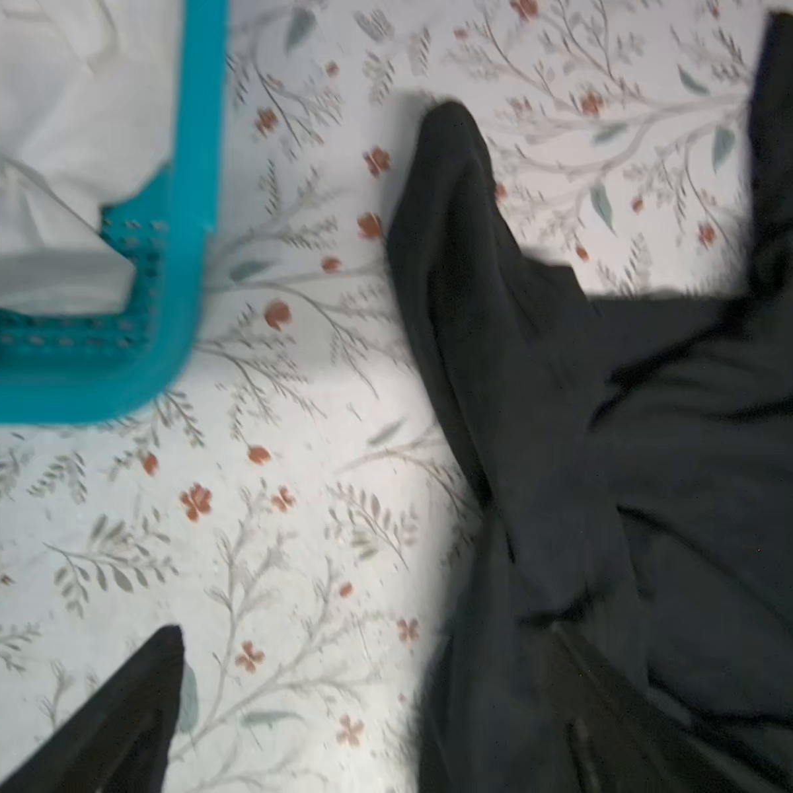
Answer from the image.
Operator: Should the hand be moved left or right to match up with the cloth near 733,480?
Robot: right
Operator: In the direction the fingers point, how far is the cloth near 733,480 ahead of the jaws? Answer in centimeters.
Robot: 14
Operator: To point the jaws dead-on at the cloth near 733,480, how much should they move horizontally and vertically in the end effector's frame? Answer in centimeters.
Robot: right 22, down 7
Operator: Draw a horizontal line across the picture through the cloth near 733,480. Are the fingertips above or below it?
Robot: below
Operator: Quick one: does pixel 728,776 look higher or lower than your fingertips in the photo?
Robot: lower
